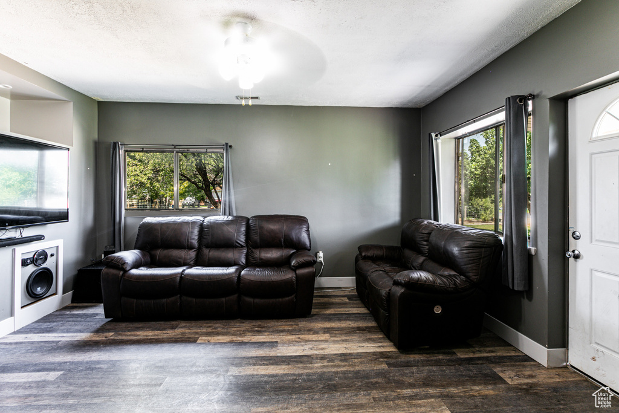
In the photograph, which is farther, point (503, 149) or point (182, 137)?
point (182, 137)

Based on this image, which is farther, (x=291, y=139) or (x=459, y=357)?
(x=291, y=139)

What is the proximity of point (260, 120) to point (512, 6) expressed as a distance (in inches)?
120

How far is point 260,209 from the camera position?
4.18m

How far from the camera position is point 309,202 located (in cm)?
421

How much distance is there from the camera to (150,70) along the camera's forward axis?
2.98m

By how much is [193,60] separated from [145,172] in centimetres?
201

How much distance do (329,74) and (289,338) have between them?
273 centimetres

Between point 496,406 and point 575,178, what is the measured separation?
1.68m

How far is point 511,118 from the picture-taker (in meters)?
2.37

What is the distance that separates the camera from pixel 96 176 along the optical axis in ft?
13.1

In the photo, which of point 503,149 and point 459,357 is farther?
point 503,149

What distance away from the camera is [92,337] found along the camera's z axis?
8.63 feet

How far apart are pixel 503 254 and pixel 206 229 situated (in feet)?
10.6

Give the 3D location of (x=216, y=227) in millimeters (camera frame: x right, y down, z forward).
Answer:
(-1193, 272, 3660)

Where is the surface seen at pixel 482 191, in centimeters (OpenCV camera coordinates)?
(199, -17, 327)

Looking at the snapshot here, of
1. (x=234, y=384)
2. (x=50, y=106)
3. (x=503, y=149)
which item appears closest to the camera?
(x=234, y=384)

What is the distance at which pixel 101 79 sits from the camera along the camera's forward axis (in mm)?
3211

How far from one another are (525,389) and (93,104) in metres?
5.53

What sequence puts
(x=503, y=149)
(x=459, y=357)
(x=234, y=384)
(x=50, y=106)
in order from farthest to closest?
1. (x=50, y=106)
2. (x=503, y=149)
3. (x=459, y=357)
4. (x=234, y=384)

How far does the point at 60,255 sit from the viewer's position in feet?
11.0

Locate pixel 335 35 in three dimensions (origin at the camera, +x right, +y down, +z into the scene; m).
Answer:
(0.21, -1.40, 2.34)

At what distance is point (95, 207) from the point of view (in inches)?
157
